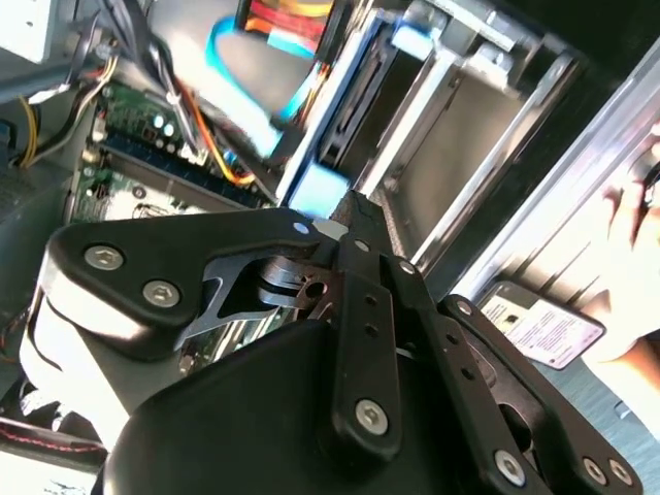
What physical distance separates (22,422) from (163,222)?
320 mm

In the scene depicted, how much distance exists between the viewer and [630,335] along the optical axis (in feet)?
1.550

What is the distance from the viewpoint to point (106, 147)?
30.6 cm

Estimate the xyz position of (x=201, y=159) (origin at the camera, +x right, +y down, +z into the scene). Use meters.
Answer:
(-0.099, -0.067, 0.318)

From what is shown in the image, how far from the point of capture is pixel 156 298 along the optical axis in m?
0.071

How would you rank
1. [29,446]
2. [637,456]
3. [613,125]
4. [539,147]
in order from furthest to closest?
[637,456] > [613,125] > [29,446] > [539,147]

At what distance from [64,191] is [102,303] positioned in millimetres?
355

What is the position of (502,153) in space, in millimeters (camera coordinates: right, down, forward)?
(80, -42, 187)

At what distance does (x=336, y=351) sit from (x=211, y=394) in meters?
0.023

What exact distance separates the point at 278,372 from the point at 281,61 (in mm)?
303

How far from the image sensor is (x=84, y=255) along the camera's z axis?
0.071m

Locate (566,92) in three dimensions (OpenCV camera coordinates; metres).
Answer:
(0.099, -0.063, 0.167)

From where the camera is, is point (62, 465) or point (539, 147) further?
point (62, 465)

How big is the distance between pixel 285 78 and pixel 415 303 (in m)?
0.272

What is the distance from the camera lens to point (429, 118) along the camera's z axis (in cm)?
33.7

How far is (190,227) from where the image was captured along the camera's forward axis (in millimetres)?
92

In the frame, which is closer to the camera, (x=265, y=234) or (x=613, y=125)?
(x=265, y=234)

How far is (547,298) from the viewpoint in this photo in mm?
431

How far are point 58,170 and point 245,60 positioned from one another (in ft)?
0.619

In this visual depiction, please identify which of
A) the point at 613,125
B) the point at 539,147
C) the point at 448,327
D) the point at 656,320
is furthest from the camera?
the point at 656,320

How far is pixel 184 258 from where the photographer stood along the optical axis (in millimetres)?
82

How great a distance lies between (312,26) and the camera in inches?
6.08

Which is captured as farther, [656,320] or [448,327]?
[656,320]
